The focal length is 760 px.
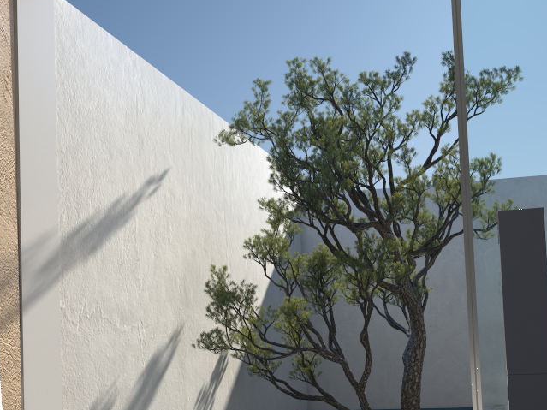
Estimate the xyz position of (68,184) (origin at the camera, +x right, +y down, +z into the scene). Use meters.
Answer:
(-1.19, -0.11, 4.58)

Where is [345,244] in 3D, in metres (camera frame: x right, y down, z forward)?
(0.91, 0.50, 9.55)

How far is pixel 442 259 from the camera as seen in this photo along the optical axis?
916cm

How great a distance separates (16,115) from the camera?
418 centimetres

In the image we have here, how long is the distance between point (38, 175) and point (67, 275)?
0.59 metres

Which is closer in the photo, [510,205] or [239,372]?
[510,205]

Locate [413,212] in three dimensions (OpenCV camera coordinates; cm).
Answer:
(103, 5, 555)

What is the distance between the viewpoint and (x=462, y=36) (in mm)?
3558

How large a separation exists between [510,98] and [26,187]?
2.52m

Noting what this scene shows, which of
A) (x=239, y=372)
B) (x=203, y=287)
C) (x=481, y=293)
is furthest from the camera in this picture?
(x=239, y=372)

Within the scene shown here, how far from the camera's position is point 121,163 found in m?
5.24

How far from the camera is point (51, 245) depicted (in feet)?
14.2

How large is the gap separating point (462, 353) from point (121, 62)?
556cm

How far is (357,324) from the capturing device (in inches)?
368

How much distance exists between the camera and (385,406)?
9.08 metres

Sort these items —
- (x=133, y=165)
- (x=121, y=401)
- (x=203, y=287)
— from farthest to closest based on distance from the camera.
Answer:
1. (x=203, y=287)
2. (x=133, y=165)
3. (x=121, y=401)

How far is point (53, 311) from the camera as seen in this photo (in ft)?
14.0

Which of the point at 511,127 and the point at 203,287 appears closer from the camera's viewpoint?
the point at 511,127

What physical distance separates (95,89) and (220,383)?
9.30 feet

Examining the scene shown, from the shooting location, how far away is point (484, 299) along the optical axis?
3.34m

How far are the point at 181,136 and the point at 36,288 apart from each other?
7.88ft

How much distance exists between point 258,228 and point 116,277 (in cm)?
314

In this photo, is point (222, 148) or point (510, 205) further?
point (222, 148)
